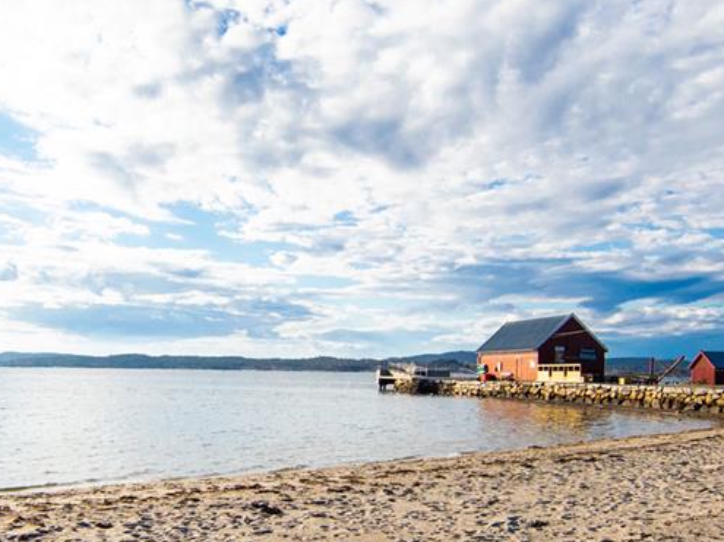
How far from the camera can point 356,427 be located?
39.8m

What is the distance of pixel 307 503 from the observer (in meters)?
13.5

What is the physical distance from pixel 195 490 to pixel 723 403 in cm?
3976

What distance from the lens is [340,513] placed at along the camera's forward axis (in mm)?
12360

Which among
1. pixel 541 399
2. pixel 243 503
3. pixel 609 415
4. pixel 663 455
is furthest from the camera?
pixel 541 399

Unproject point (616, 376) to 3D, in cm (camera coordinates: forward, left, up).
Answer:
(7057, -1773, -783)

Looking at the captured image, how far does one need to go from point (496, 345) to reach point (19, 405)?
41.2m

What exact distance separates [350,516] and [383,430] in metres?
26.3

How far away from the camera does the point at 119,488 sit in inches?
667

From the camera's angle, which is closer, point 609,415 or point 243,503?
point 243,503

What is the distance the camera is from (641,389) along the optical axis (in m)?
59.1

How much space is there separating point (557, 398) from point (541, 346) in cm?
703

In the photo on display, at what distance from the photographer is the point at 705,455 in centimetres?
2116

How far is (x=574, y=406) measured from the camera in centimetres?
5777

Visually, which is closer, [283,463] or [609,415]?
[283,463]

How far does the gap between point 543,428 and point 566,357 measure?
109 feet

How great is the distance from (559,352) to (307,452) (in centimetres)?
4605

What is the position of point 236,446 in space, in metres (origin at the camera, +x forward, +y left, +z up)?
(29.29, 4.19, -5.65)

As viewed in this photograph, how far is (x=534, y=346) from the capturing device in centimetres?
7221

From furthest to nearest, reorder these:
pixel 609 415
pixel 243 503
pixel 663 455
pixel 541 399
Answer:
1. pixel 541 399
2. pixel 609 415
3. pixel 663 455
4. pixel 243 503

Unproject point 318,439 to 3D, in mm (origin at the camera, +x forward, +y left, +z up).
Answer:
(32502, 1753, -5945)

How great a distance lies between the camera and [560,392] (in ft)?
215
